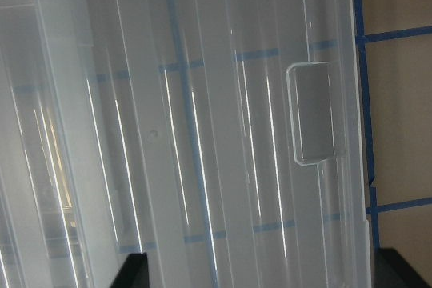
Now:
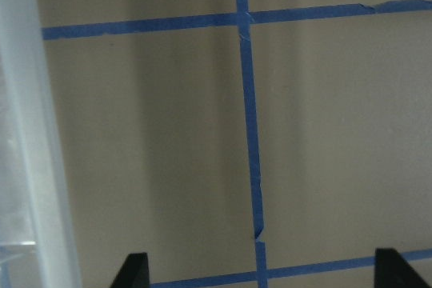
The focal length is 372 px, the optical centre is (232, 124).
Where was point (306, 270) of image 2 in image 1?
[403, 206]
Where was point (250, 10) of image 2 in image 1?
[365, 33]
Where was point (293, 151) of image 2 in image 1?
[394, 124]
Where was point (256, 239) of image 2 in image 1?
[370, 185]
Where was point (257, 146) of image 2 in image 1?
[370, 121]
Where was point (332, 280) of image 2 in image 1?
[421, 212]
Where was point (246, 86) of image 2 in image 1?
[363, 83]
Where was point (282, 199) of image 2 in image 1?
[386, 157]
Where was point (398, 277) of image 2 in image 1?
on the gripper
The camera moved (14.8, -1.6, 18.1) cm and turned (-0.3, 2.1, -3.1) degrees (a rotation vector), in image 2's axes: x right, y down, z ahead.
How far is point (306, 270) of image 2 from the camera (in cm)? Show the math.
Match in image 1: (403, 206)
Lens distortion: small
With the camera's turn undone = (403, 206) rotated by (0.3, -2.1, 3.1) degrees = (382, 211)
Parallax in x = 382 - 306 = 76 px
Pixels from centre = 382 - 232 = 150 px
Depth = (focal length × move right - pixels from centre × move ahead) / parallax = (372 × 14.8 - 150 × 18.1) / 76 = (5505.6 - 2715) / 76 = 2790.6 / 76 = 36.7 cm
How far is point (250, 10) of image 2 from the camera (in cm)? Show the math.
Match in image 1: (365, 33)
Lens distortion: small
With the camera's turn undone = (365, 33) rotated by (0.3, -2.1, 3.1) degrees = (355, 39)
Parallax in x = 355 - 250 = 105 px
Pixels from centre = 355 - 232 = 123 px
Depth = (focal length × move right - pixels from centre × move ahead) / parallax = (372 × 14.8 - 123 × 18.1) / 105 = (5505.6 - 2226.3) / 105 = 3279.3 / 105 = 31.2 cm
